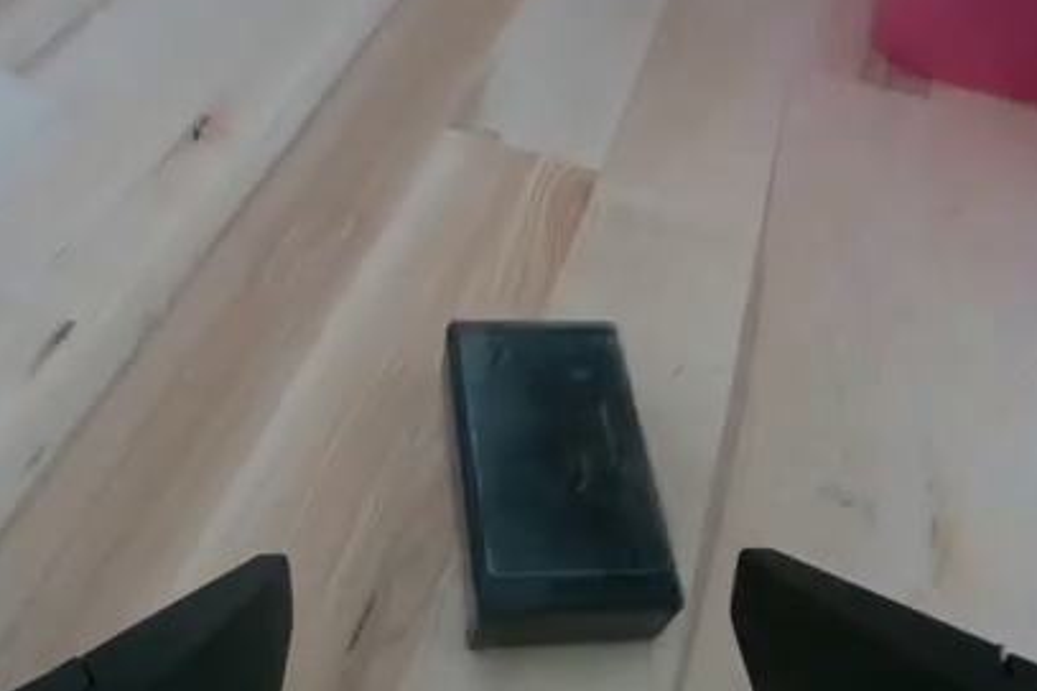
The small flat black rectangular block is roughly 3.4 centimetres across.
